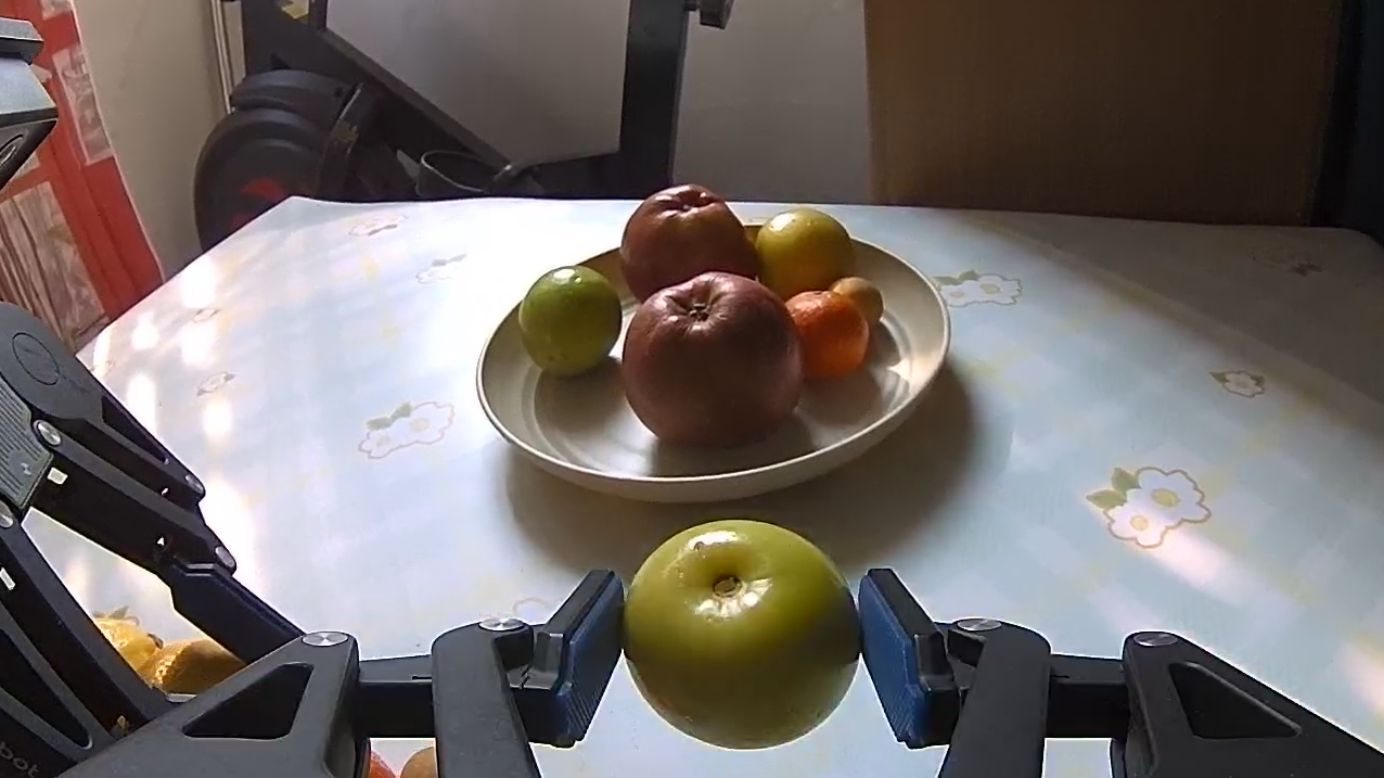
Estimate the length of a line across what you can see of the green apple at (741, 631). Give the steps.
True size ≈ 4.0 cm
Endpoints: (741, 521), (741, 750)
Size in pixels = 750 - 521 = 229 px
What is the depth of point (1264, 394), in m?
0.300
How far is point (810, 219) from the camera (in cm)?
35.9
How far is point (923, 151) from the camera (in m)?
0.498
